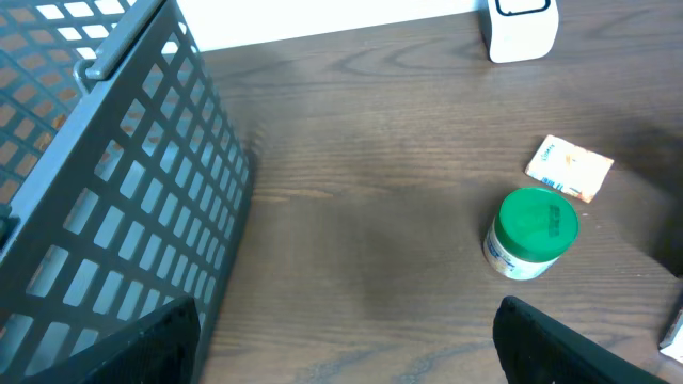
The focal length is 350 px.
For this image, determine the depth of the point at x=419, y=308.
366 millimetres
Can you tell how far the point at x=303, y=251 is from the camera?
420 millimetres
Could you figure out which of the point at x=364, y=117 and the point at x=435, y=259 is farther away?
The point at x=364, y=117
Please report the distance between the lens and the point at x=353, y=277.
394 millimetres
Quick sanity check: the point at x=591, y=304 more than 170 millimetres out from the camera? (Y/N)
Y
In this picture, how far from the camera is the point at x=4, y=294?
153 millimetres
dist the point at x=591, y=304 to the point at x=364, y=117?
353 millimetres
